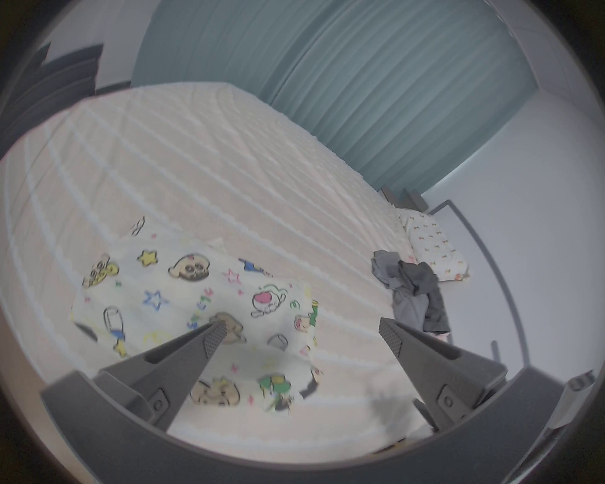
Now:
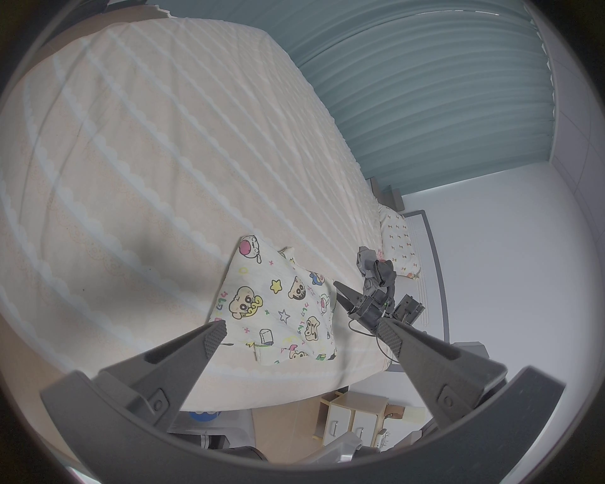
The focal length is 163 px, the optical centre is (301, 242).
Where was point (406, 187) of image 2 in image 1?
[422, 183]
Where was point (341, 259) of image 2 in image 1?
[337, 265]
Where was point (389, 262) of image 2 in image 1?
[425, 264]
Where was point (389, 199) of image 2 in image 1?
[408, 202]
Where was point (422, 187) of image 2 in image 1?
[438, 177]
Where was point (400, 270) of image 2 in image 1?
[444, 274]
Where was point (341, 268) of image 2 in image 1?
[339, 277]
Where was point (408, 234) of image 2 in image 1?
[441, 231]
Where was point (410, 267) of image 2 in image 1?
[455, 267]
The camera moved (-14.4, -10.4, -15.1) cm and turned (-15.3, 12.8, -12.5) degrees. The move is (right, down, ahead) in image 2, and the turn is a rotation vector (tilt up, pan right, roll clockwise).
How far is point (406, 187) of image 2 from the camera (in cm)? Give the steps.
Same point in image 1: (422, 183)
Lens distortion: too large to triangulate
Depth by eye ≈ 164.8 cm
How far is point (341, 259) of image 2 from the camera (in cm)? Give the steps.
Same point in image 1: (337, 265)
Lens distortion: small
Corrected for the turn = (337, 265) rotated by (15.3, -12.8, 12.5) degrees = (299, 224)
Disparity in x = 299 − 341 = -42 px
Pixels from centre = 299 − 301 = -2 px
Depth = (focal length × move right − pixels from centre × move ahead) / disparity = (163 × (-14.4) − (-2) × (-15.1)) / (-42) = (-2347.2 − 30.2) / (-42) = -2377.4 / (-42) = 56.6 cm
